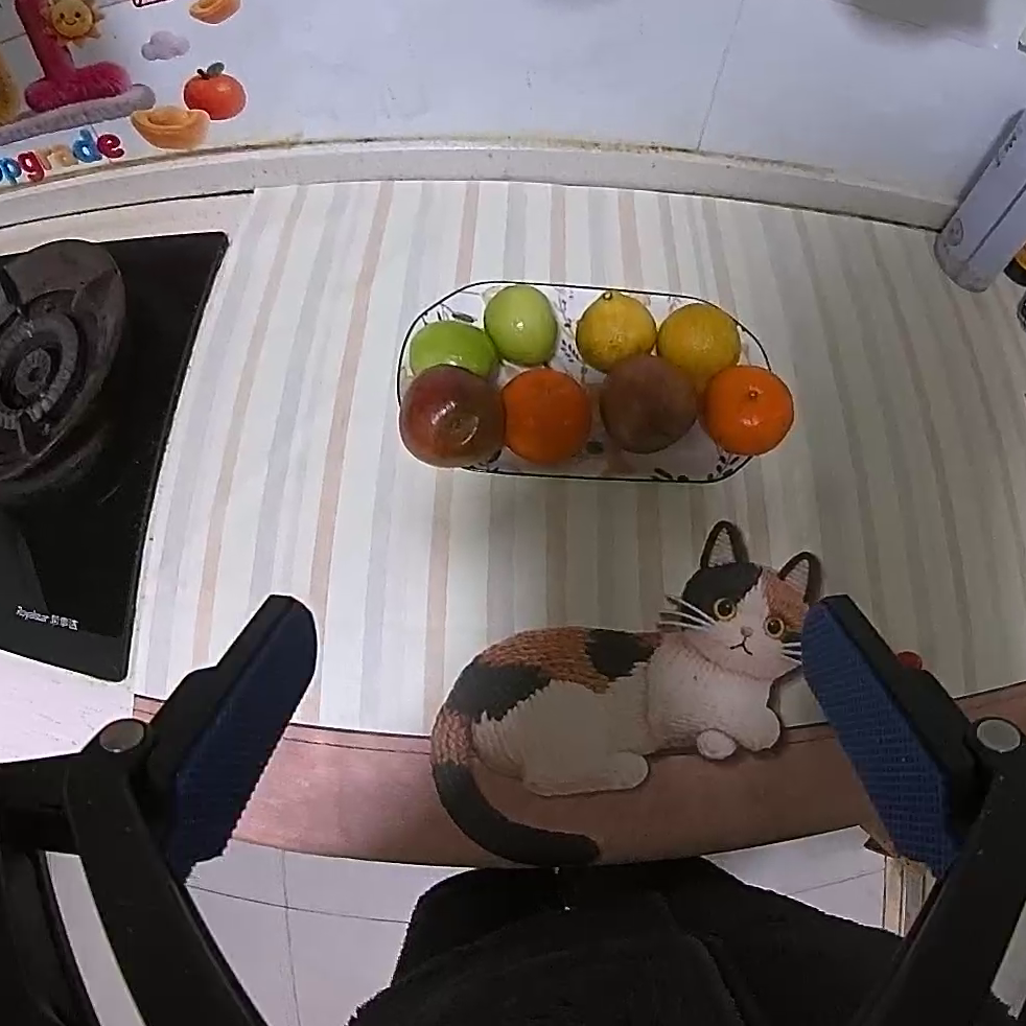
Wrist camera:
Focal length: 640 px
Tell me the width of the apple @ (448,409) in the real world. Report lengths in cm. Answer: 6.4 cm.
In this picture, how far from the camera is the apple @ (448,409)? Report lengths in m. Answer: 0.374 m.
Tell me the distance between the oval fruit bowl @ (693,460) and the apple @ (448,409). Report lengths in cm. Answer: 18.0 cm.
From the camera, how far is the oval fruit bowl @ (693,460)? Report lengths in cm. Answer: 44.8 cm.
